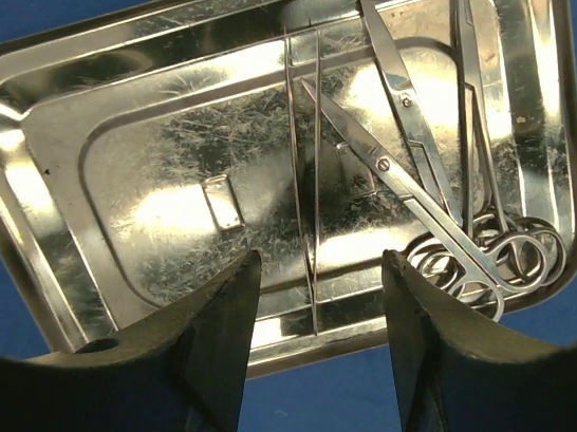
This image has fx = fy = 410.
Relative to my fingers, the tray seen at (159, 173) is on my left.
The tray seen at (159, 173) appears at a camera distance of eighteen centimetres.
